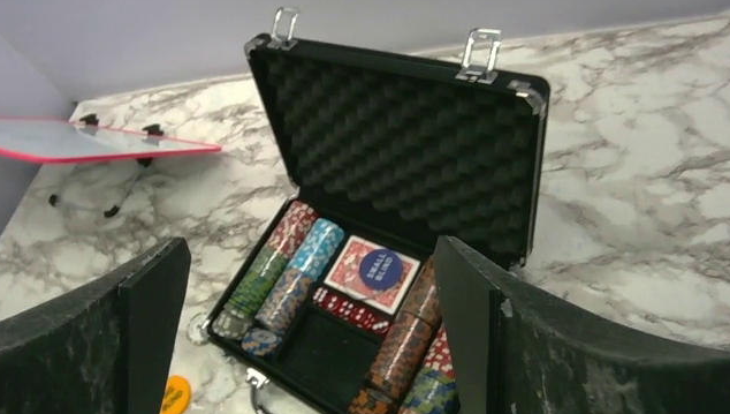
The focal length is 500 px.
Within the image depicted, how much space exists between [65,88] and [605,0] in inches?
38.48

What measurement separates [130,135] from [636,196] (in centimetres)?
69.8

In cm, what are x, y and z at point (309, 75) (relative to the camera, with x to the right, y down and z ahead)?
(-5.5, -12.9, 48.3)

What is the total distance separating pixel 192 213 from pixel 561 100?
1.731ft

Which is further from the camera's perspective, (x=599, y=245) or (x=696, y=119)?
(x=696, y=119)

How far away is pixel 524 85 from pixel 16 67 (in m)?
0.95

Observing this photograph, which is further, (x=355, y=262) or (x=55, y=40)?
(x=55, y=40)

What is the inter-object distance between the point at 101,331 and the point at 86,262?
734 millimetres

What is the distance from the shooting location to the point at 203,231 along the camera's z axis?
0.69m

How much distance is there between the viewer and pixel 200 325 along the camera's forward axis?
0.60m

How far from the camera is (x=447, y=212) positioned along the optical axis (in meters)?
0.52

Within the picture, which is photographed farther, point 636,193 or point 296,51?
point 636,193

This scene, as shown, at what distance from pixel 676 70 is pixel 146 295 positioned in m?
0.70

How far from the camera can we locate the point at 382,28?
0.75 m

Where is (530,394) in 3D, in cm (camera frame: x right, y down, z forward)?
(2.6, 3.0, 8.2)

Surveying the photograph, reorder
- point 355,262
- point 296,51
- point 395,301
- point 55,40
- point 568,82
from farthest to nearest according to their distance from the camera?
point 55,40
point 568,82
point 355,262
point 395,301
point 296,51

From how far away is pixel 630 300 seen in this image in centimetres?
50.1

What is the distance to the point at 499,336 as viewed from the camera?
9.6 cm

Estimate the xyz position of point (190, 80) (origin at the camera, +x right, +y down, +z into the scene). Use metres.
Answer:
(-0.324, -0.235, 0.897)

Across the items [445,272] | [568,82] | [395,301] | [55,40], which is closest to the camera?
[445,272]

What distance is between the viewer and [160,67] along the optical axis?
0.88m

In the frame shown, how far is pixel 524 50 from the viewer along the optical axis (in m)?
0.71

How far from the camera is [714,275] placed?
494 mm
